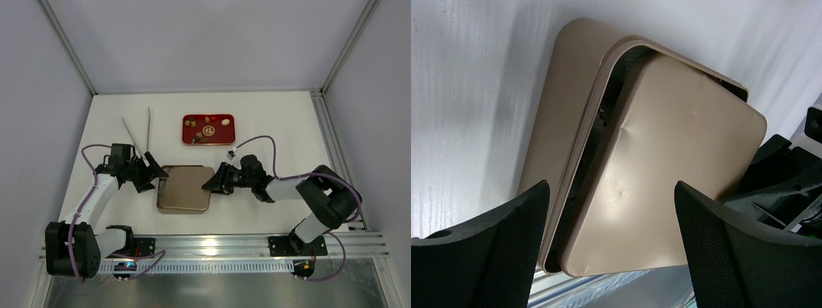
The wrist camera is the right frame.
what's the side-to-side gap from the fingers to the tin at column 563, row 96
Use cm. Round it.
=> left by 3
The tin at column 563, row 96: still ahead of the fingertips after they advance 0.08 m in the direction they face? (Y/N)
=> N
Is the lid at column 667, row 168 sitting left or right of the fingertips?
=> right
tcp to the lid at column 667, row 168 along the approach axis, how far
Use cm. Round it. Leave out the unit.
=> 3
